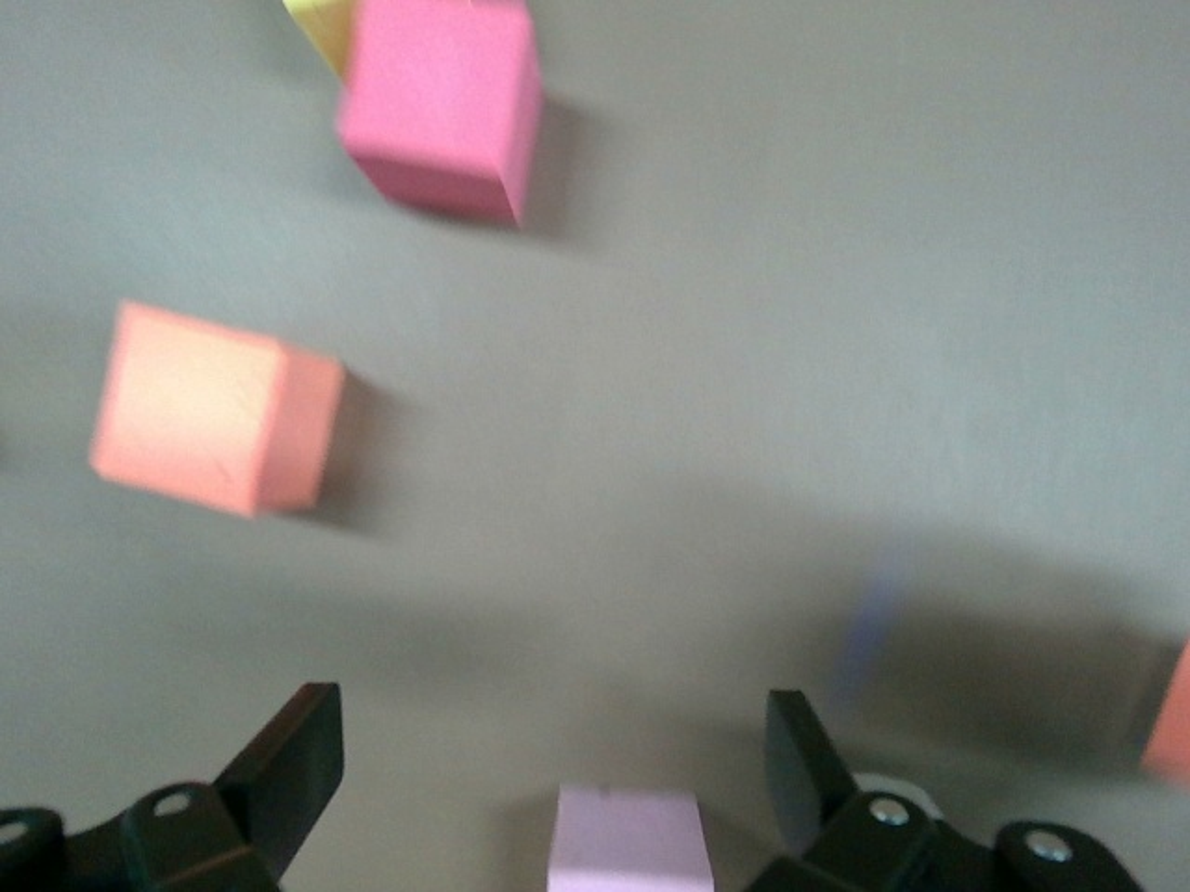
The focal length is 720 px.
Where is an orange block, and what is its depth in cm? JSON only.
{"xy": [216, 417], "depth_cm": 25.3}
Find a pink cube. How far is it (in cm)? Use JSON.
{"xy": [621, 840], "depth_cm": 27.2}
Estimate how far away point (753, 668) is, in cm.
31.4
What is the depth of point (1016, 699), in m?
0.314
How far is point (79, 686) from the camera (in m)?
0.316
